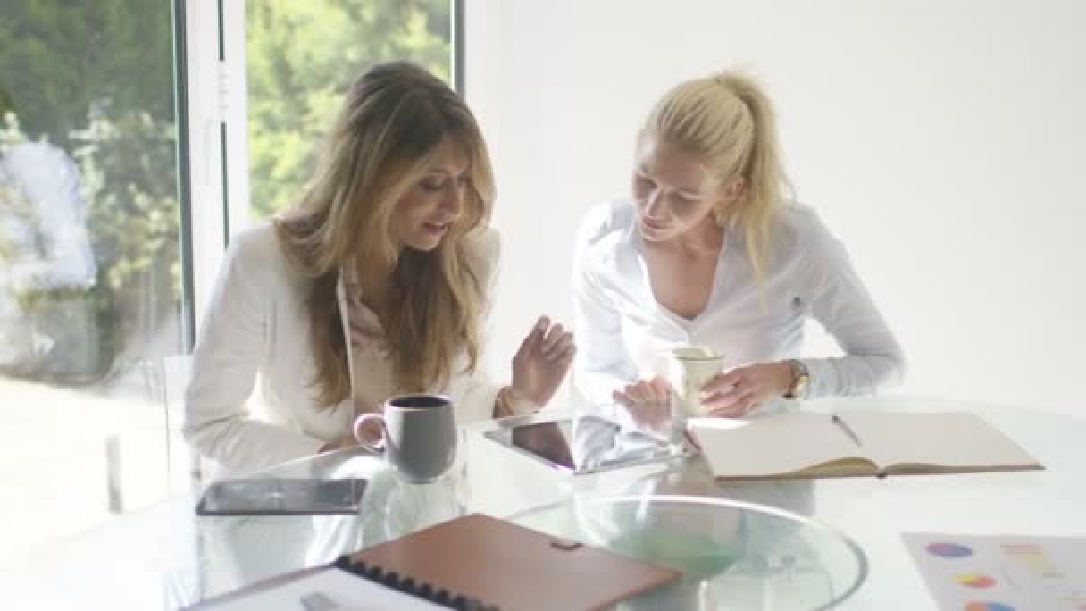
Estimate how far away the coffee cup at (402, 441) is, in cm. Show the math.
Edge pixels: (353, 434), (458, 434)
Actual span: about 12.6 cm
Span in the image = 458 - 353 = 105 px
Focal length: about 1070 px
Depth = focal length * actual span / span in the image = 1070 * 12.6 / 105 = 128.4 cm
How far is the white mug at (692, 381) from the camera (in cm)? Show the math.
Edge pixels: (694, 346), (694, 416)
Actual span: about 10.3 cm
Span in the image = 416 - 346 = 70 px
Depth = focal length * actual span / span in the image = 1070 * 10.3 / 70 = 157.4 cm
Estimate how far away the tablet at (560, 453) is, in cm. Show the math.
Edge pixels: (490, 440), (693, 440)
Actual span: about 28.7 cm
Span in the image = 693 - 490 = 203 px
Depth = focal length * actual span / span in the image = 1070 * 28.7 / 203 = 151.3 cm
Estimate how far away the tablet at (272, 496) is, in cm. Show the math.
Edge pixels: (200, 496), (363, 496)
Actual span: about 19.1 cm
Span in the image = 363 - 200 = 163 px
Depth = focal length * actual span / span in the image = 1070 * 19.1 / 163 = 125.4 cm
